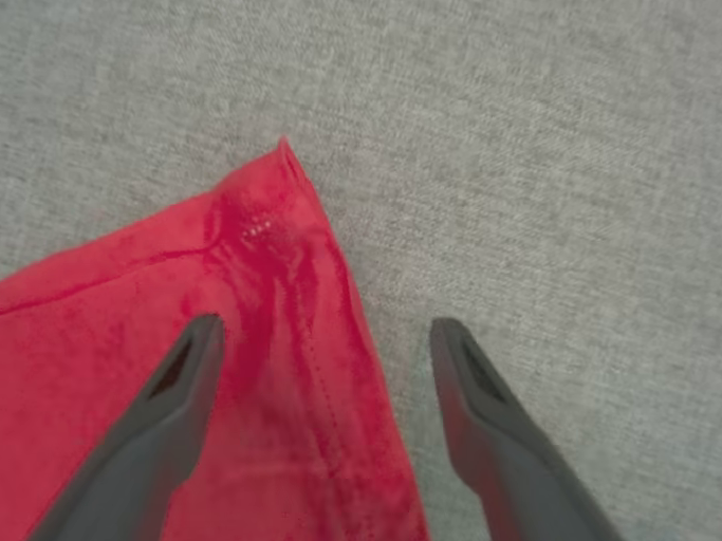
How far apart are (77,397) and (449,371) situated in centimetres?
8.5

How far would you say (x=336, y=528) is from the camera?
11.8cm

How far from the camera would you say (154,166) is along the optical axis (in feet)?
0.393

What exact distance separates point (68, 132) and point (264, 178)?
0.049 meters

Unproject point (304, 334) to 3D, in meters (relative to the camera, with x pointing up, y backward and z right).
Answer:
(-0.015, -0.117, -0.013)

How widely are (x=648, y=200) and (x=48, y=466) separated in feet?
0.507

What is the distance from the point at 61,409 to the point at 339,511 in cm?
6.9

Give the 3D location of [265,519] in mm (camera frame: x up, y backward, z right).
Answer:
(-58, -118, -22)

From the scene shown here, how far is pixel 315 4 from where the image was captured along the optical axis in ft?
0.408

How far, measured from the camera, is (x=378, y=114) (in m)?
0.124

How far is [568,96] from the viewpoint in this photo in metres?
0.128

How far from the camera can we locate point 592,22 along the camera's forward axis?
0.130m

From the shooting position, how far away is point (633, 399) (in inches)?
4.97

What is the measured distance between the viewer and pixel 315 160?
122 millimetres

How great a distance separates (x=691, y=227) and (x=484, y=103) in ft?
0.185

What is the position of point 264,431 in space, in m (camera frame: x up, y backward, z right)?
(-0.037, -0.118, -0.022)

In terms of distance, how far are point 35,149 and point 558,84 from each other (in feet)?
0.413

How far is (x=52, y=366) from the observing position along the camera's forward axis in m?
0.115
